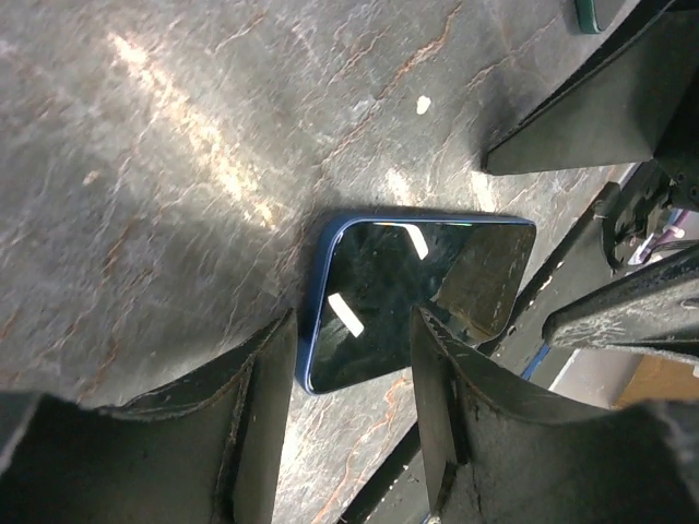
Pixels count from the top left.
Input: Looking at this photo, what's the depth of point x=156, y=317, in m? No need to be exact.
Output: 0.12
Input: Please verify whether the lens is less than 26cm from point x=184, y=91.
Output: Yes
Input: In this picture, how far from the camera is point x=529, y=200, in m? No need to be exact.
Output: 0.23
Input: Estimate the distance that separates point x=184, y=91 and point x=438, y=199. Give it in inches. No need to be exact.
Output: 4
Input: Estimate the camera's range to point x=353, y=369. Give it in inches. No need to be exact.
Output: 7
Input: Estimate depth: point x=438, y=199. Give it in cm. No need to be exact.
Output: 18
